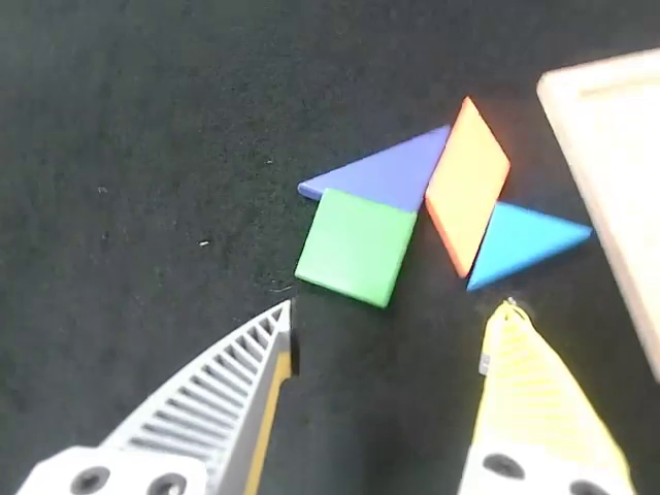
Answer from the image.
Question: Pick the farther one: point (79, 19) or point (464, 318).
Answer: point (79, 19)

Question: What's the range from the camera to point (546, 21)? [mm] A rough figure will do.
Answer: 210

Question: Report the depth value at the green square at (356, 249). [mm] A rough figure will do.
Answer: 163

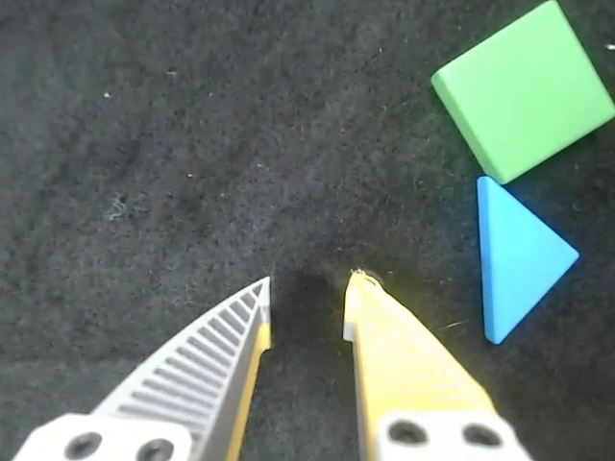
Question: Pick the farther one: point (46, 406) or the small blue triangle at (520, 255).
Answer: point (46, 406)

Question: What's the range from the camera to the green square at (524, 90)? [mm] A rough figure will do.
Answer: 112

Question: Report the depth value at point (184, 372). [mm] A rough figure will do.
Answer: 88

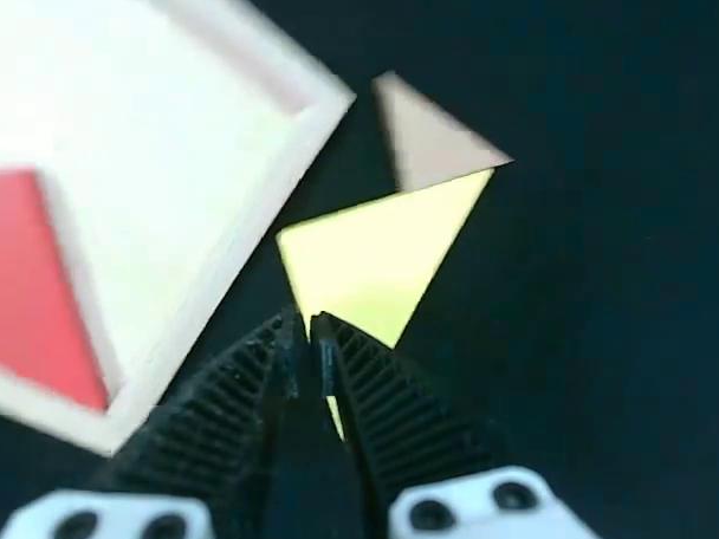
Question: Pick the farther one: the yellow triangle at (375, 257) or point (2, 124).
Answer: yellow triangle at (375, 257)

Question: What's the range from the camera to point (434, 443)? [mm] A rough figure will do.
Answer: 91

Question: Report the depth value at point (602, 151). [mm] A rough figure will do.
Answer: 188

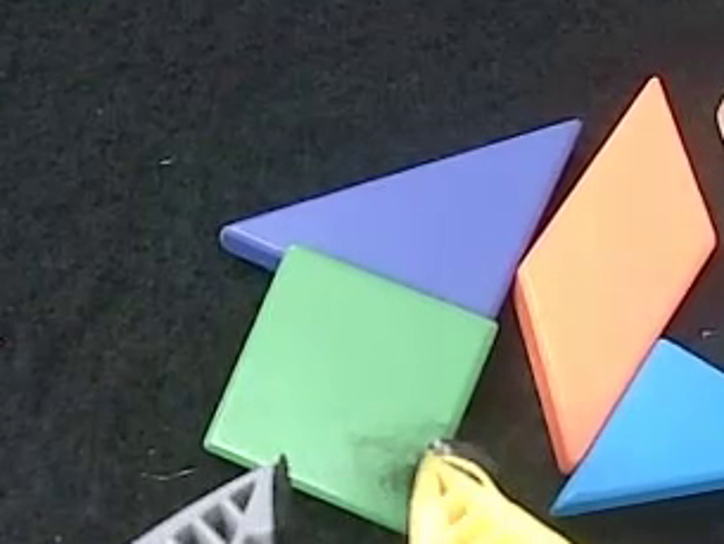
Question: What's the range from the camera to point (456, 241)? [mm] A rough figure will do.
Answer: 176

Question: Report the depth value at the orange parallelogram at (615, 267). [mm] A rough figure will do.
Answer: 174

